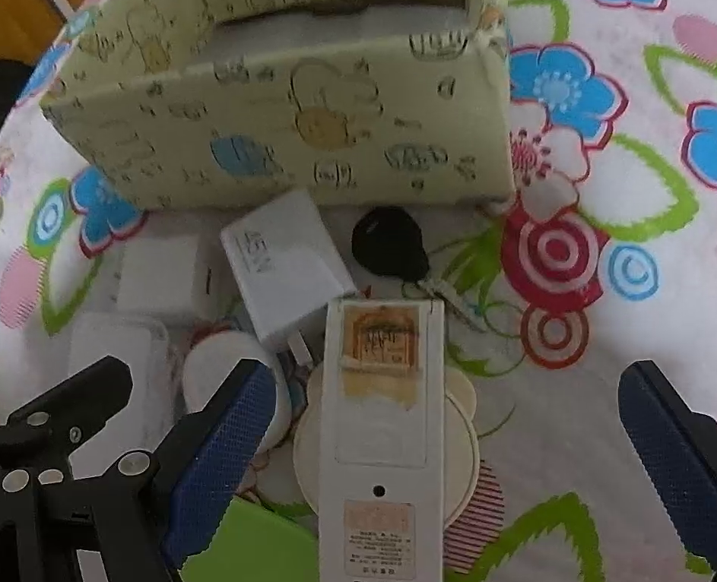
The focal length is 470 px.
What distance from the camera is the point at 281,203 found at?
20.2cm

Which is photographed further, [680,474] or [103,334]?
[103,334]

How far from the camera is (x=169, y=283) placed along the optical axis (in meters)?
0.205

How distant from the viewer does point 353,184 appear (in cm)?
19.7

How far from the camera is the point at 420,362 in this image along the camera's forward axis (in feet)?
0.535

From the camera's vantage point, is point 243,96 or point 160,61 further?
point 160,61

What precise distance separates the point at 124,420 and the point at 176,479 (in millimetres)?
128

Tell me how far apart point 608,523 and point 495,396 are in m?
0.074

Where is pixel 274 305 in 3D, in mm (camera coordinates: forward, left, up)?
(188, 34, -6)

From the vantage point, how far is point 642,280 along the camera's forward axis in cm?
18.0

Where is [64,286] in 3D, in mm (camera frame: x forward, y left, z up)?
(251, 186, -3)

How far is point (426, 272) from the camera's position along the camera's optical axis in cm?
20.2

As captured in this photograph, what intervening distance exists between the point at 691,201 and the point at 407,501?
7.49 inches

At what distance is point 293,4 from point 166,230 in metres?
0.160

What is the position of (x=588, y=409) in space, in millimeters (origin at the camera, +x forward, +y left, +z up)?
(171, -91, -51)

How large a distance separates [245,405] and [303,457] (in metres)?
0.088

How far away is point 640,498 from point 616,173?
154 mm

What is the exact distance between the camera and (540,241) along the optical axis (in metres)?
0.196

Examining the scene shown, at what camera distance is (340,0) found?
0.253 meters

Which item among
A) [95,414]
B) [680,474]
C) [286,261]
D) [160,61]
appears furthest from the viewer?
[160,61]

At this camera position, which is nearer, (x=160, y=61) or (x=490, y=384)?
(x=490, y=384)

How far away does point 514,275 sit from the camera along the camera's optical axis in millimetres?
195

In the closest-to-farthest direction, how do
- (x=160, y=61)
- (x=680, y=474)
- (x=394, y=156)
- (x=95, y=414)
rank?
(x=680, y=474) → (x=95, y=414) → (x=394, y=156) → (x=160, y=61)
